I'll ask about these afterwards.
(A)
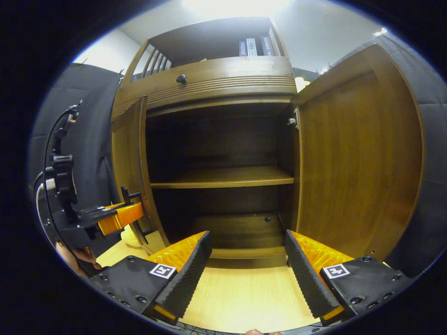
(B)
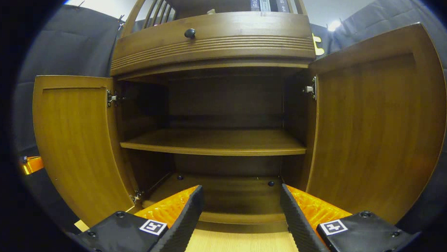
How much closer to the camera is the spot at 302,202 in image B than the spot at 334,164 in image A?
7.1 cm

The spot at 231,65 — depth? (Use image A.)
about 29.3 cm

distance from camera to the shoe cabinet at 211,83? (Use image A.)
about 30.7 cm

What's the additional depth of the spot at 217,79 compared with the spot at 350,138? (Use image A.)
about 17.3 cm

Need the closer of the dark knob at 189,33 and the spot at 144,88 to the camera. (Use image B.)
the dark knob at 189,33

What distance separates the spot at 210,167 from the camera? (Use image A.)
about 70.9 cm

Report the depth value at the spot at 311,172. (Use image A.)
about 25.0 cm

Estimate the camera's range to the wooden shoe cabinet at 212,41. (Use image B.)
about 29.1 cm

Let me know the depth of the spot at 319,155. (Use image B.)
about 26.8 cm

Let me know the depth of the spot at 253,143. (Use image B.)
about 40.7 cm

